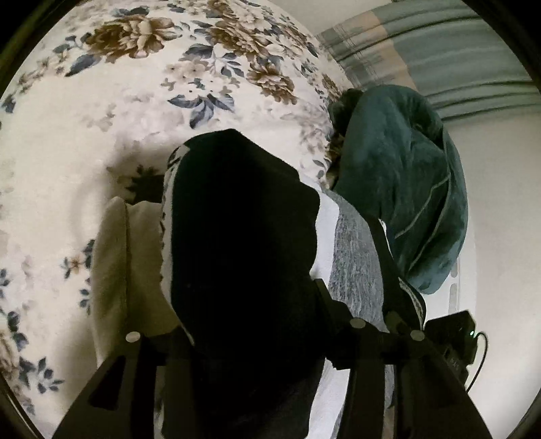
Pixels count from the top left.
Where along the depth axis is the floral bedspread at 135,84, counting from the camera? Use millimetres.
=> 184 millimetres.
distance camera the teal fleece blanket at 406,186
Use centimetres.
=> 45.4 centimetres.
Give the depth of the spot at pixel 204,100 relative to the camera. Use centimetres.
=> 26.0 centimetres.
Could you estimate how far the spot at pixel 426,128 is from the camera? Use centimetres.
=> 54.8 centimetres.
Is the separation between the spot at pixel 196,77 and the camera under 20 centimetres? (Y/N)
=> N.
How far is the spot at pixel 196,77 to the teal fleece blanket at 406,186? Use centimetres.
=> 52.8 centimetres.
